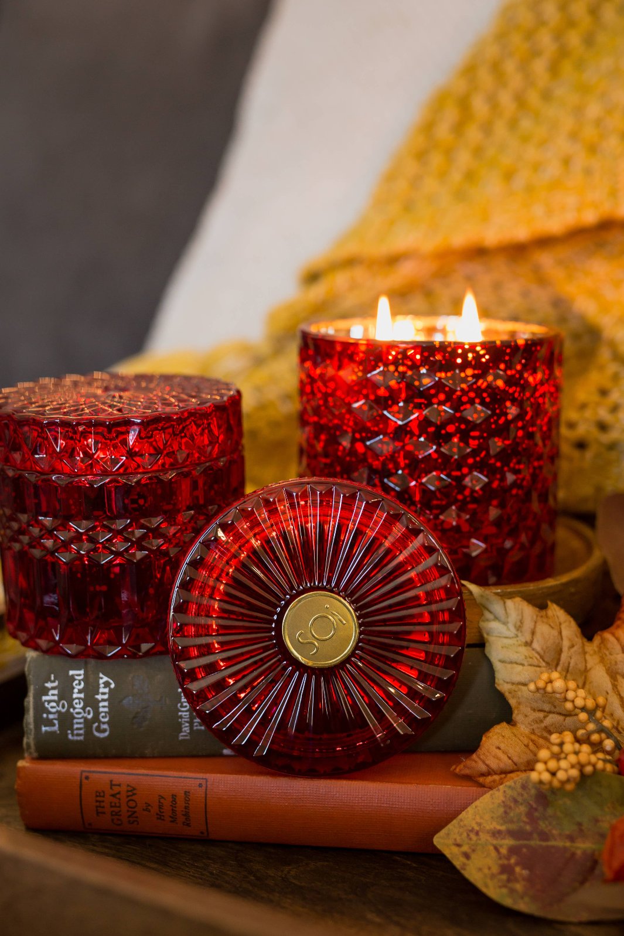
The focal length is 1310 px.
If I'm looking through this camera, how far away is the orange book at pixel (249,799)?
Answer: 45 cm
Looking at this photo, what's the depth of the gray book at pixel (170,722)?
Answer: 47 cm
Straight-line distance, the orange book at pixel (249,799) to the lit red candle at pixel (443,428)?
Answer: 15 cm
How far off is the round red glass lid at pixel (318,628) from whoever took this picture?
Answer: 44 cm
Identify whichever of point (382,74) and the lit red candle lies farther from the camera.
Answer: point (382,74)
what depth is point (64,563) at
Answer: 46 cm
Does the gap between the lens and point (156,653) exceed 60 cm?
Answer: no
